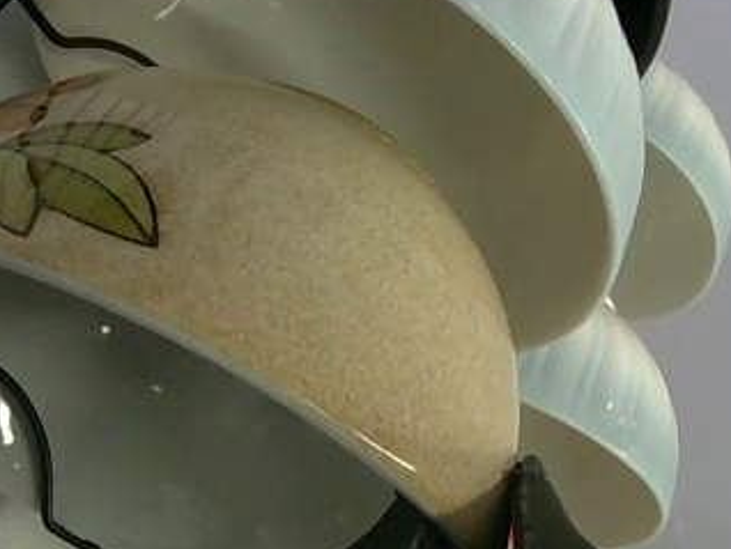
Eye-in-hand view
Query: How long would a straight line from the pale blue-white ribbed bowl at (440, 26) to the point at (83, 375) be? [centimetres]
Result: 10.5
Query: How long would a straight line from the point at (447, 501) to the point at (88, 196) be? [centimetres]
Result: 5.7
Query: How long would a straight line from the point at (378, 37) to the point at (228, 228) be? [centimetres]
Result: 4.7
